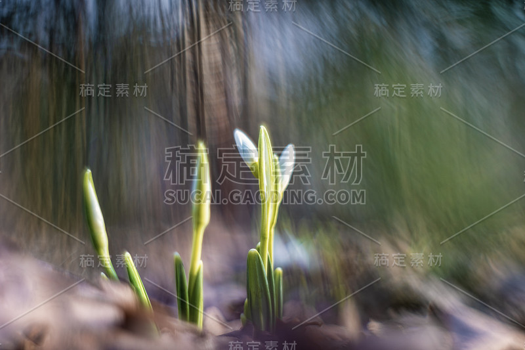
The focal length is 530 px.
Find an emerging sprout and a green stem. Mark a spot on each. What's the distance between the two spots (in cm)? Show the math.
Emerging sprout: pixel (264, 254), depth ~ 25.3 cm
Green stem: pixel (195, 253), depth ~ 25.0 cm
Gap across the image ~ 3.2 cm
Depth gap = 25.3 - 25.0 = 0.3 cm
Total distance = sqrt(gap across the image**2 + depth gap**2) = sqrt(3.2**2 + 0.3**2) = 3.2 cm
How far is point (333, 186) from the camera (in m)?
0.288
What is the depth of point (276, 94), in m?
0.294
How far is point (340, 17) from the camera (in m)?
0.295
